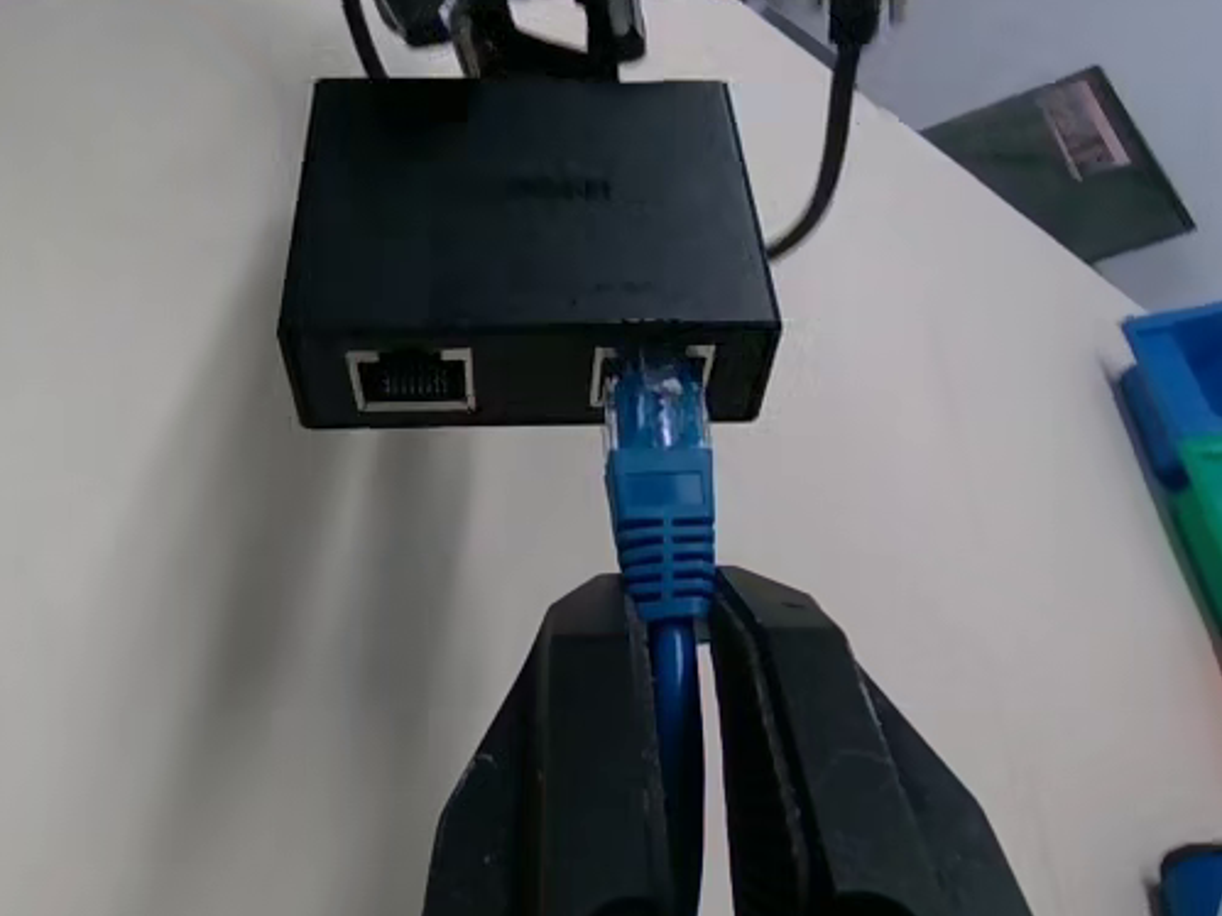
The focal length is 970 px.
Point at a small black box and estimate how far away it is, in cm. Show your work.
Position in the image: (530, 243)
Opposite edges: (290, 253), (760, 253)
Span in pixels = 760 - 290 = 470 px
Actual span ~ 6.5 cm
Distance = focal length * actual span / span in pixels = 970 * 6.5 / 470 = 13.4 cm
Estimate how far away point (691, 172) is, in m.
0.145
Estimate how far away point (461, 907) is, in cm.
6.1
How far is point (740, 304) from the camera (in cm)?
13.0
